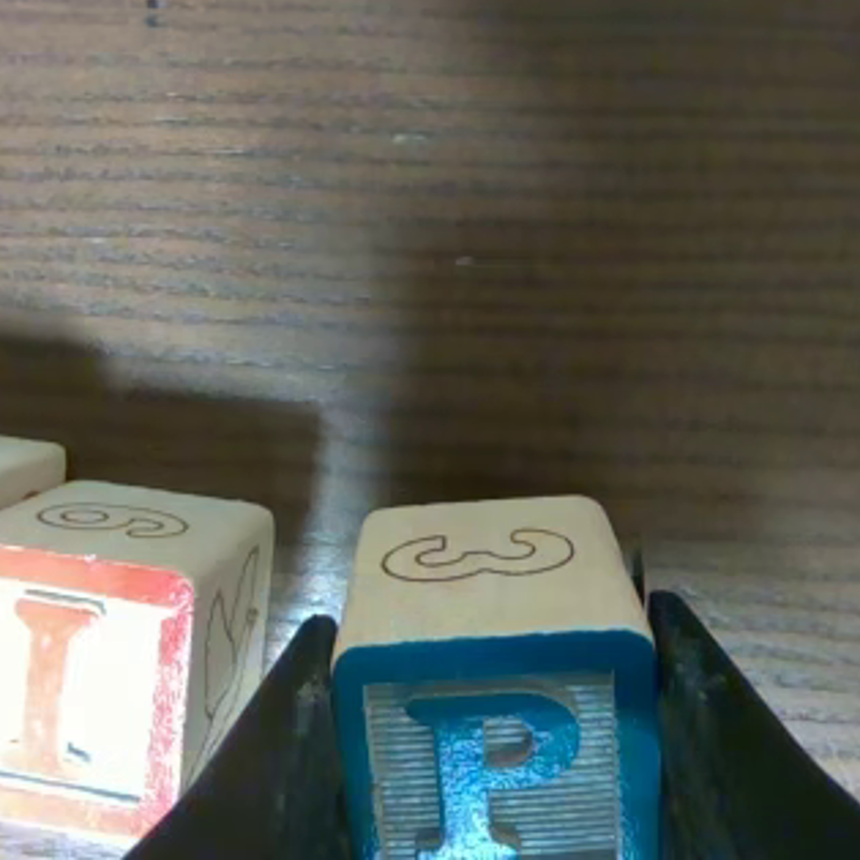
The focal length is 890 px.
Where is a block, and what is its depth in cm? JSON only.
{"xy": [492, 656], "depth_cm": 7.9}
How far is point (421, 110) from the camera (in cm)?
11.7
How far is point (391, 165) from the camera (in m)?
0.117
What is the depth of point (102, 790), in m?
0.094
